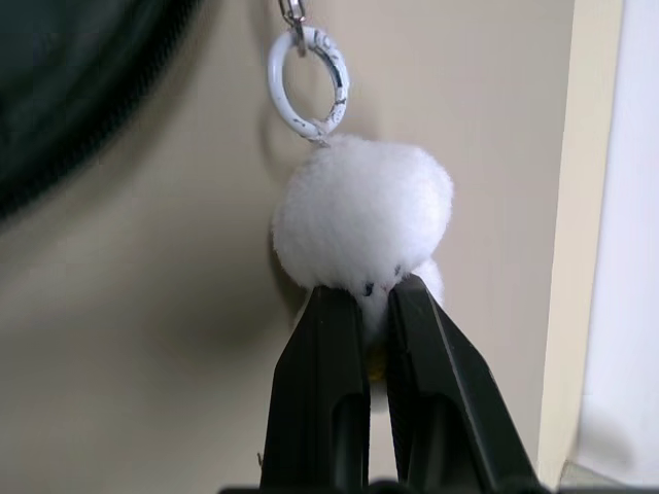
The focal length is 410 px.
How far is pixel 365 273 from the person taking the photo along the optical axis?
77mm

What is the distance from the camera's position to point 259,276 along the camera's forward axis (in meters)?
0.105

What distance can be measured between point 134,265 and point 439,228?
0.066 metres

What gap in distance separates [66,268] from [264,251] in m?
0.044

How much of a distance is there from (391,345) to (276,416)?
0.024 meters

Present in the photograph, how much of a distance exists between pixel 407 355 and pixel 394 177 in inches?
1.37

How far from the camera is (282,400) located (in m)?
0.063

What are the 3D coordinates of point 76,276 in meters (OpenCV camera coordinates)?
(-0.050, 0.006, 0.082)

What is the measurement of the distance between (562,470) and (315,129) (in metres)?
0.626

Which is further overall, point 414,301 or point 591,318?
point 591,318

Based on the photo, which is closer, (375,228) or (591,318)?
(375,228)

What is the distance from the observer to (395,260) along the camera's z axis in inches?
3.05

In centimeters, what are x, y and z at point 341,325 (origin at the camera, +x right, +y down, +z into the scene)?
(0.3, 1.3, 6.9)

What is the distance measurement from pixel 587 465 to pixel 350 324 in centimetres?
64.6

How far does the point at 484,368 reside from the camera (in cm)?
6.8

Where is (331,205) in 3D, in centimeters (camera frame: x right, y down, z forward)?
(0.1, -0.8, 8.1)

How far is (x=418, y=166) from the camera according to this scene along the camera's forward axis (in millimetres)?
85

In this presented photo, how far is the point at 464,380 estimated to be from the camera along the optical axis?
0.211 feet

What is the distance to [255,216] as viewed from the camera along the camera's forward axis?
0.344 ft

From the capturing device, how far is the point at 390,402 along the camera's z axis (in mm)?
79

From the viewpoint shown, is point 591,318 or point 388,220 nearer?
point 388,220
